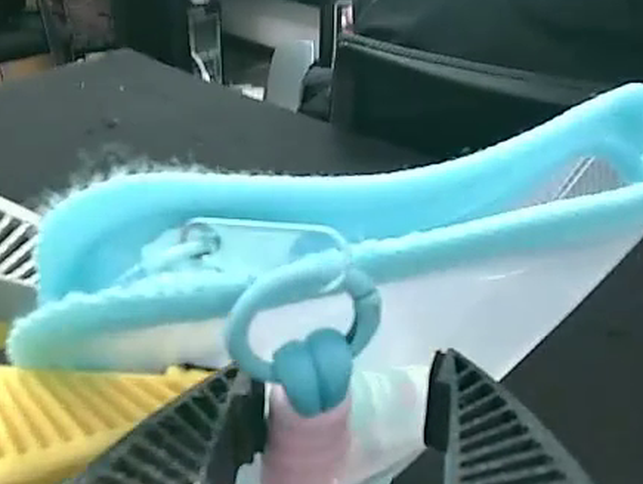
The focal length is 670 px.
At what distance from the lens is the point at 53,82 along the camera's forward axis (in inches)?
24.96

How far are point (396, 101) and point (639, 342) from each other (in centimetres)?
28.7

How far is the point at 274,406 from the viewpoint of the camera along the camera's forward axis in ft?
0.41

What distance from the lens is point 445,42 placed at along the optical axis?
56.7cm

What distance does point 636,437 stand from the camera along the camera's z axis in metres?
0.31

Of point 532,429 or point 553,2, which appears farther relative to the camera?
point 553,2

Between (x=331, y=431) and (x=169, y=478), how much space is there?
0.122 ft

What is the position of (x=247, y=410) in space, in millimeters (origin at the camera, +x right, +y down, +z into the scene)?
(-13, 31, 121)

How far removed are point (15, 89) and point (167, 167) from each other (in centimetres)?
21.9

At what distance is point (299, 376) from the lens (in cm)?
12.2

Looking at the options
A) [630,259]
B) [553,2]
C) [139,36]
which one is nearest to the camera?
[630,259]

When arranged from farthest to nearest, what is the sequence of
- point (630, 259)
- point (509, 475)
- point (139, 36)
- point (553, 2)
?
1. point (139, 36)
2. point (553, 2)
3. point (630, 259)
4. point (509, 475)

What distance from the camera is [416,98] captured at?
554 millimetres

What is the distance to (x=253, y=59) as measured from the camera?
7.262ft

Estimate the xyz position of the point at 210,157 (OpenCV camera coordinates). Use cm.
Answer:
(-8.6, -6.5, 52.1)

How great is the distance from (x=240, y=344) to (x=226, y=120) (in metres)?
0.47

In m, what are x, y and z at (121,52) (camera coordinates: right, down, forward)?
(-0.207, -0.196, 0.700)

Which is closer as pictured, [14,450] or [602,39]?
[14,450]

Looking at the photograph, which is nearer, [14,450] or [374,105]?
[14,450]

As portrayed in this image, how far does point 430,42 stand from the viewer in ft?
1.88

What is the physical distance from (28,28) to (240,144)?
1.78 metres

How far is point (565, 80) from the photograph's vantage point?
0.52 m
